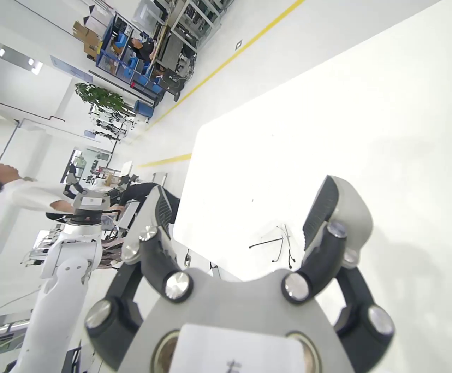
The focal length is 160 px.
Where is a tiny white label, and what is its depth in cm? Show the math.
Location: (203, 349)
Opposite edges: (175, 348), (302, 348)
Apparent size = 302 − 175 = 127 px
Physical size ≈ 3.5 cm
Depth = focal length × physical size / apparent size = 160 × 3.5 / 127 = 4.4 cm
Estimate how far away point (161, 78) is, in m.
3.61
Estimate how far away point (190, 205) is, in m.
0.71
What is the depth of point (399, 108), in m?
0.28
